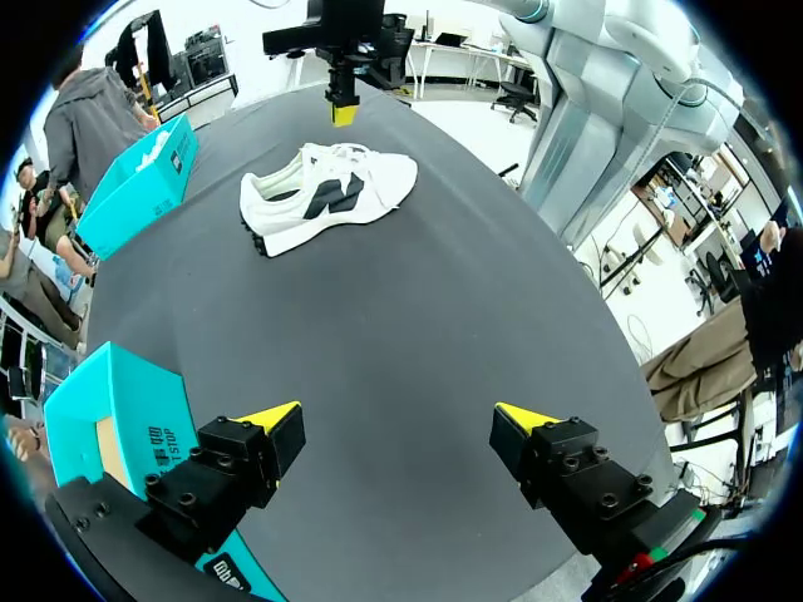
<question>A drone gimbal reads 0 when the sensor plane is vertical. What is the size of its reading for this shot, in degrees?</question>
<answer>62 deg</answer>
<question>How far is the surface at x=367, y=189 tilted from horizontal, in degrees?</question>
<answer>54 deg</answer>
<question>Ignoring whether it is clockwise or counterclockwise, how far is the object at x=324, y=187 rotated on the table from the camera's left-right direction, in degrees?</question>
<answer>26 deg</answer>
